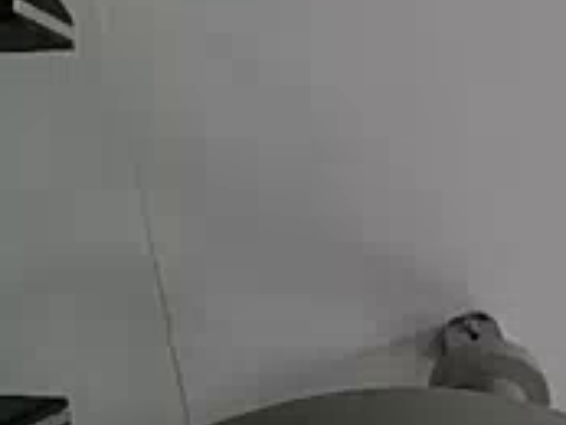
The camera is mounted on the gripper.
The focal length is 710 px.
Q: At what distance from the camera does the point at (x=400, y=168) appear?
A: Approximately 0.44 m
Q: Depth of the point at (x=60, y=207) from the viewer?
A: Approximately 0.46 m
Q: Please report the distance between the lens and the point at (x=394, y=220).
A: Approximately 0.45 m
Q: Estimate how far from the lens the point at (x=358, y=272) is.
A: Approximately 0.46 m
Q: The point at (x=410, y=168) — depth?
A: Approximately 0.44 m
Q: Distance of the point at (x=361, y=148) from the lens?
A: Approximately 0.43 m
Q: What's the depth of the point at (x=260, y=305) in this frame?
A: Approximately 0.47 m
